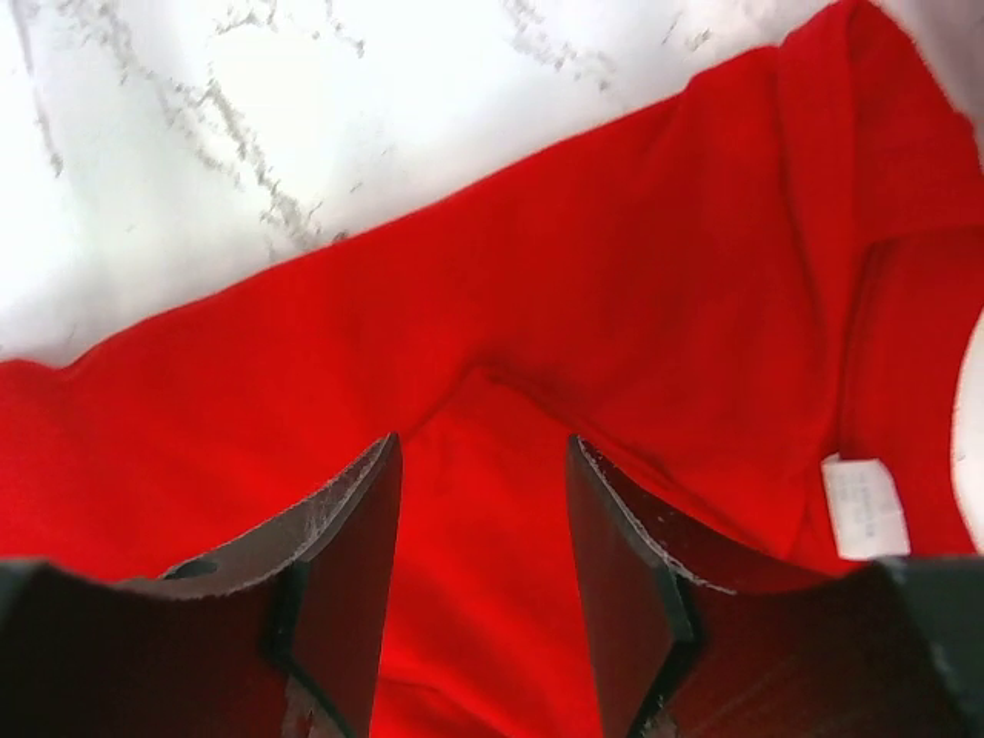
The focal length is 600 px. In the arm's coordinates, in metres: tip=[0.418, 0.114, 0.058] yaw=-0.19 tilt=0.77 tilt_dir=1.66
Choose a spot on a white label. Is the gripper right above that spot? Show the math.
White label: pixel (863, 498)
Going straight down, the gripper lands at: (512, 423)
Offset right in the image ≈ 0.096 m
Offset up in the image ≈ -0.014 m
Image right, in the arm's axes = (cos(yaw), sin(yaw)) = (cos(-0.19), sin(-0.19)) = (0.982, -0.189)
Image up, in the arm's axes = (-sin(yaw), cos(yaw)) = (0.189, 0.982)
Move = offset right × image right + offset up × image up = 0.096 × (0.982, -0.189) + (-0.014) × (0.189, 0.982) = (0.092, -0.032) m
New position = tip + move = (0.418, 0.114) + (0.092, -0.032) = (0.510, 0.082) m
Distance to move = √(0.092² + (-0.032)²) = 0.097 m
Lined up (within 0.02 m)? 0.097 ≥ 0.02, so no
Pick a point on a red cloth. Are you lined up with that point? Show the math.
Red cloth: pixel (726, 285)
Going straight down, the gripper lands at: (512, 423)
Offset right in the image ≈ 0.059 m
Offset up in the image ≈ 0.042 m
Image right, in the arm's axes = (cos(yaw), sin(yaw)) = (cos(-0.19), sin(-0.19)) = (0.982, -0.189)
Image up, in the arm's axes = (-sin(yaw), cos(yaw)) = (0.189, 0.982)
Move = offset right × image right + offset up × image up = 0.059 × (0.982, -0.189) + 0.042 × (0.189, 0.982) = (0.066, 0.030) m
New position = tip + move = (0.418, 0.114) + (0.066, 0.030) = (0.484, 0.144) m
Distance to move = √(0.066² + 0.030²) = 0.072 m
Lined up (within 0.02 m)? 0.072 ≥ 0.02, so no
